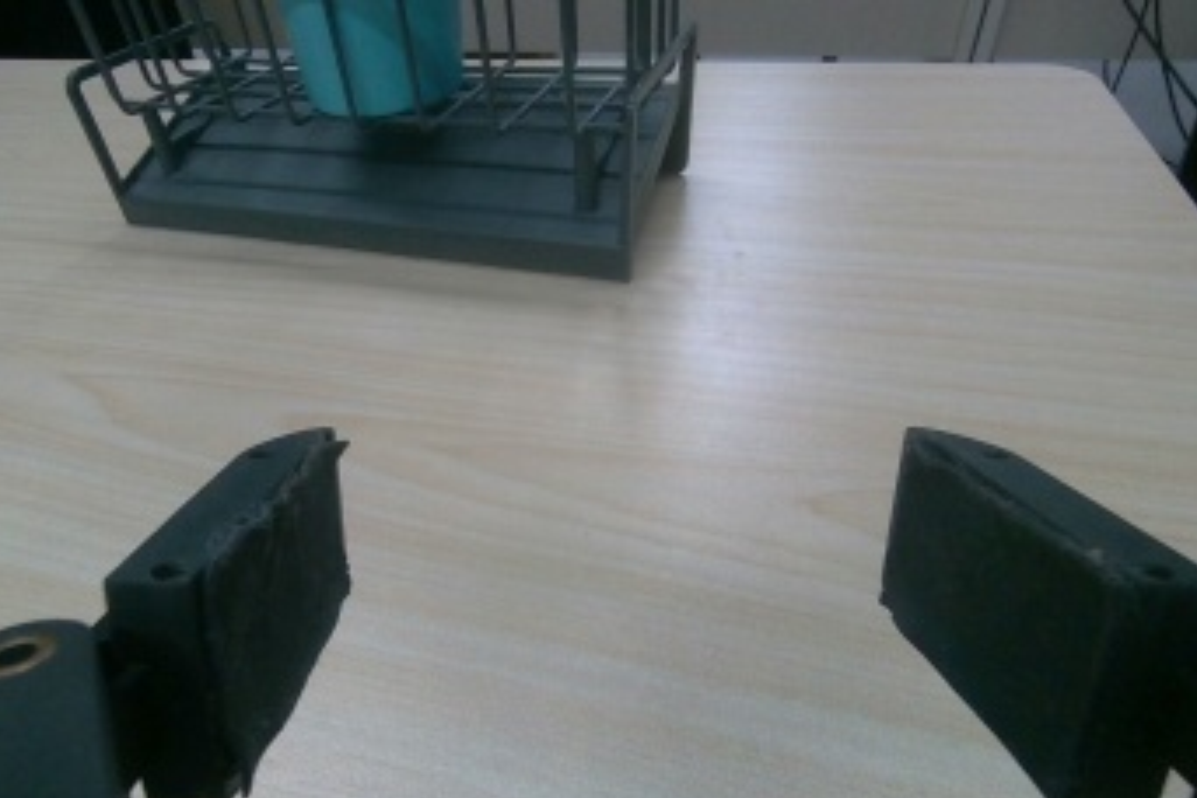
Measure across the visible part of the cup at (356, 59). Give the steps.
Real span ≈ 5.8 cm
Opposite edges: (295, 59), (460, 59)
Apparent span = 460 - 295 = 165 px
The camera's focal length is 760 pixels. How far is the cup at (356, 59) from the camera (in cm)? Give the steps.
Distance from the camera = focal length * real span / apparent span = 760 * 5.8 / 165 = 26.7 cm
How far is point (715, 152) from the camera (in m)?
0.343
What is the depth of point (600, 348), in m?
0.237
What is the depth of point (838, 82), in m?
0.402
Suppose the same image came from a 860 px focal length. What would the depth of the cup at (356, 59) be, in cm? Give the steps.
Distance from the camera = focal length * real span / apparent span = 860 * 5.8 / 165 = 30.2 cm
